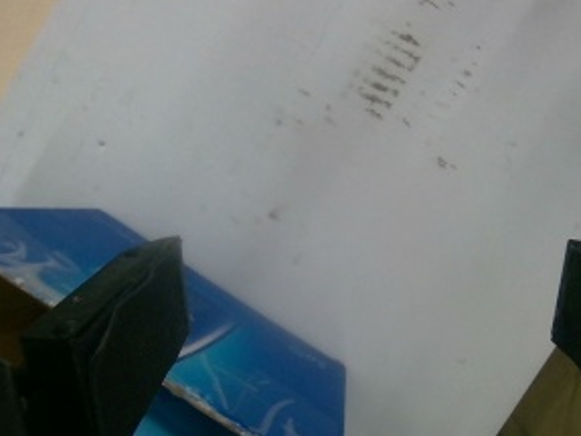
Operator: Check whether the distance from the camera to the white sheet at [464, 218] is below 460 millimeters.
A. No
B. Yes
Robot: B.
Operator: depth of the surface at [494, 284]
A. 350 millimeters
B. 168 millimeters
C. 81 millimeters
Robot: A.
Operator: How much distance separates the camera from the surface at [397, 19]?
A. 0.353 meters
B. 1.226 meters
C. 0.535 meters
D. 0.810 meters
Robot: A.
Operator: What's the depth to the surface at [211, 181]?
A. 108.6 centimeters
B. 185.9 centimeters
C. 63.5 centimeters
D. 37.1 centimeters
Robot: D.
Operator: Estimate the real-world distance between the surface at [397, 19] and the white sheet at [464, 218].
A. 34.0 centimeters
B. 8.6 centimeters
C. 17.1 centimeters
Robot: C.
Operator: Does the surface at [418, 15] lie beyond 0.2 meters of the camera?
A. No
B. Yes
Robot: B.
